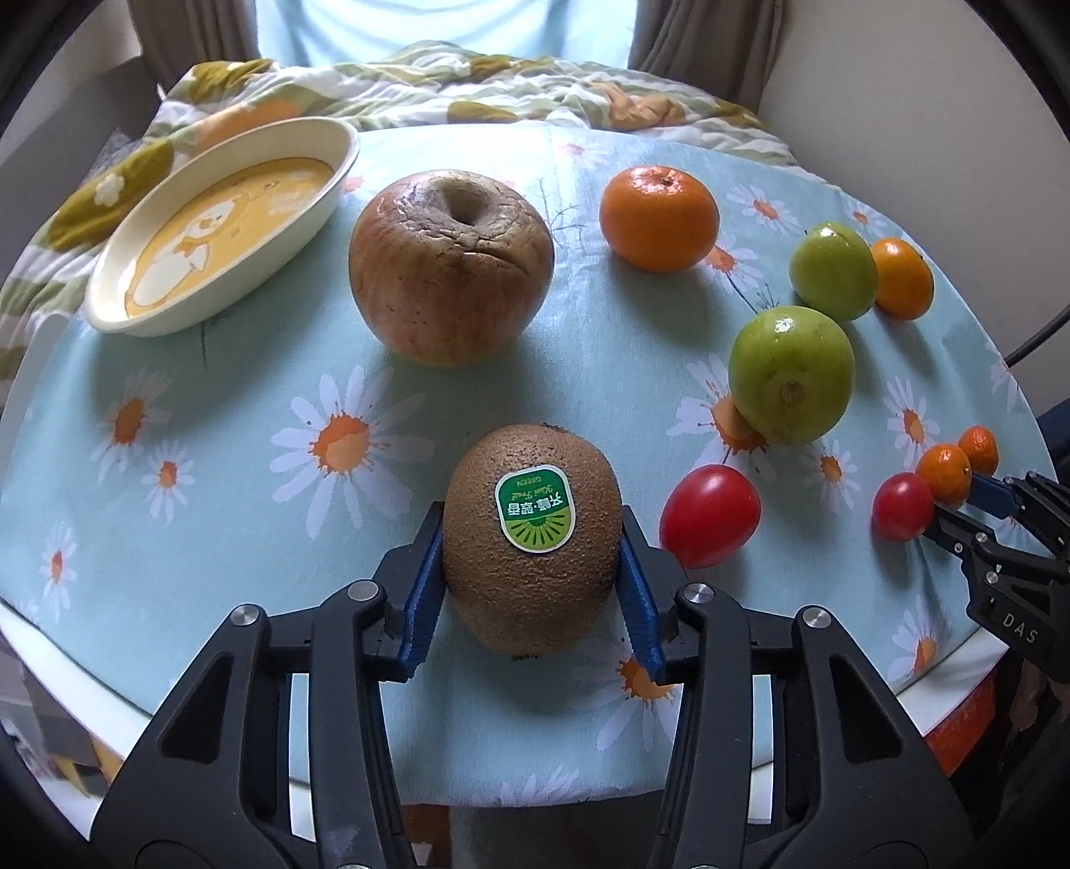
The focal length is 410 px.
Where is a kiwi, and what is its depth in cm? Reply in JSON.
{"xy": [533, 541], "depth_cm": 9.1}
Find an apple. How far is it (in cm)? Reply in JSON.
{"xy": [793, 360], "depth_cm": 11.7}
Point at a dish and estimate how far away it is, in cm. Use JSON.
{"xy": [247, 203], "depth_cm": 19.9}
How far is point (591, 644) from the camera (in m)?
0.111
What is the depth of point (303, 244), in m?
0.172
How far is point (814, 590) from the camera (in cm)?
11.9
